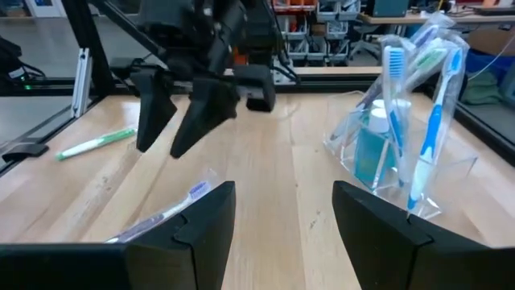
Prompt: After mirroring the image left-to-right, which would appear higher, the white cap seen at (378, 120) or the toothbrush seen at (453, 63)?
Response: the toothbrush

Prompt: After a vertical flip (top swapped with bottom), which half of the image would the part of the holder seen at (371, 166) be in, right or left?
Response: right

Prompt: If the holder seen at (371, 166) must leave the photo by the nearest side, which way does it travel, right or left?
Response: right

Prompt: After a quarter turn to the left, which edge would the toothbrush seen at (453, 63) be closer to, the bottom or top?
Response: top

Prompt: If a gradient fades the image to black at its top edge, which of the white cap seen at (378, 120) or the toothbrush seen at (453, 63) would be dimmed more?
Response: the toothbrush

